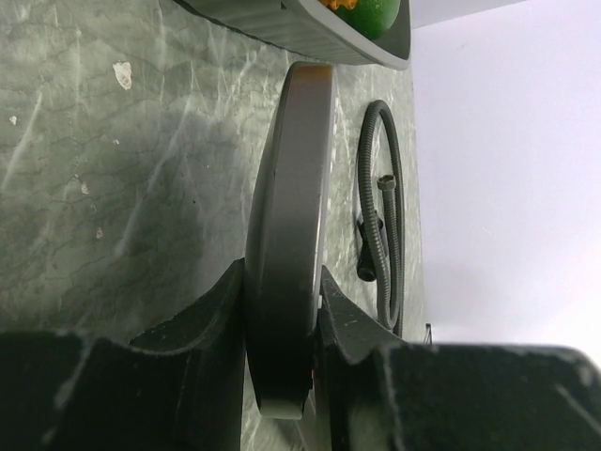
Say which is more distant from the camera: the spot at pixel (130,254) or the spot at pixel (372,38).
=> the spot at pixel (372,38)
Say which is more distant from the camera: the spot at pixel (35,21) or the spot at pixel (522,264).
=> the spot at pixel (522,264)
Say which is more distant from the camera: the spot at pixel (314,109) or the spot at pixel (115,287).
=> the spot at pixel (115,287)
Where along the depth axis is the spot at pixel (501,198), counting from the camera?
=> around 80 centimeters
